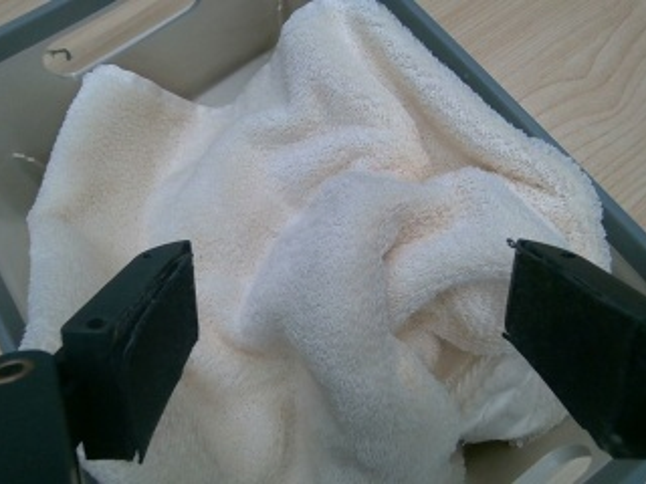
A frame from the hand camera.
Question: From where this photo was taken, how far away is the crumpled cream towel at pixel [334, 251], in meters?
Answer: 0.135 meters

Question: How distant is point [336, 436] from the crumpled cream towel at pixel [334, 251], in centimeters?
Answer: 5.8 centimeters

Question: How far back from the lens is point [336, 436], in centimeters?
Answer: 13.6 centimeters

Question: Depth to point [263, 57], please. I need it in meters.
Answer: 0.267 meters

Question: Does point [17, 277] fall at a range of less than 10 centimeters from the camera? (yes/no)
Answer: No

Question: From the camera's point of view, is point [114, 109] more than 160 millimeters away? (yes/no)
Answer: Yes

